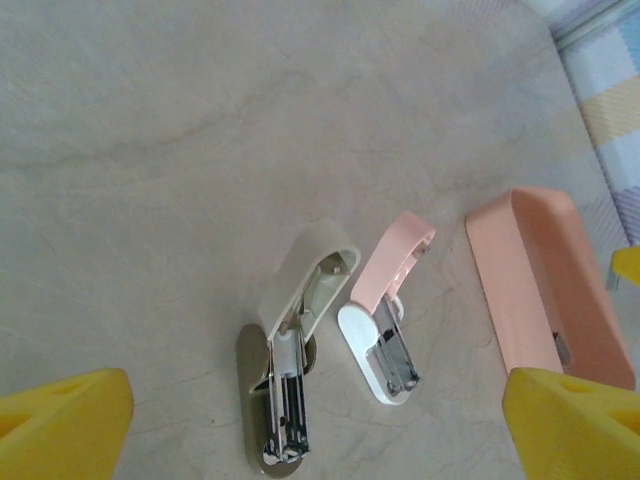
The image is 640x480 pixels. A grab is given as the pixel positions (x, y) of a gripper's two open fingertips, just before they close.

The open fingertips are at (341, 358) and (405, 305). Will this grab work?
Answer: Yes

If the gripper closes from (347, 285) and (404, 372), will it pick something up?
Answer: No

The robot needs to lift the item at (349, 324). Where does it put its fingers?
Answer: [[348, 359], [404, 297]]

